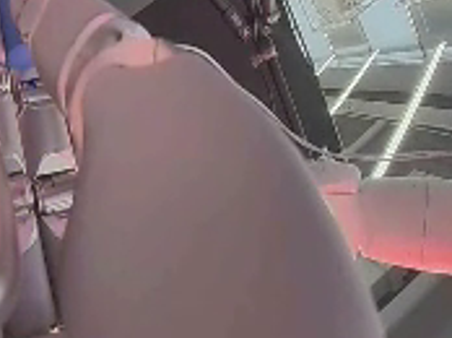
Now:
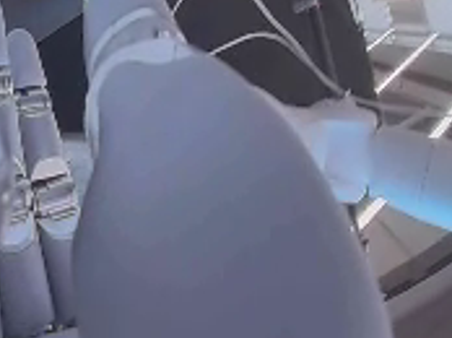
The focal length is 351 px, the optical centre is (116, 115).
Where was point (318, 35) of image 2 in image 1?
[279, 87]
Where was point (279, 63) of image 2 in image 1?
hidden
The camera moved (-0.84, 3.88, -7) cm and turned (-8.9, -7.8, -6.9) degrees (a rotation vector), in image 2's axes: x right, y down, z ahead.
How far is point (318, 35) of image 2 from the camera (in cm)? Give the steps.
Same point in image 1: (279, 87)
Lens distortion: too large to triangulate
Depth by eye ≈ 65.4 cm
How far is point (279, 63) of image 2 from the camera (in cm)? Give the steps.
Same point in image 1: hidden, so can't triangulate
Depth by eye ≈ 66.7 cm
